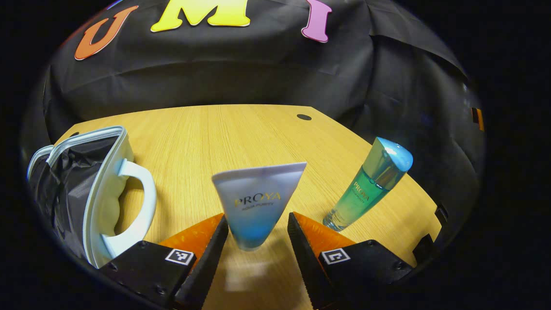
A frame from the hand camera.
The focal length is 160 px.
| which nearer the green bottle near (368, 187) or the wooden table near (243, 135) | the green bottle |
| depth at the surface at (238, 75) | 18.1 inches |
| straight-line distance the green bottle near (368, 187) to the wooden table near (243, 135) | 11.1 inches |
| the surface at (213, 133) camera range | 12.8 inches |
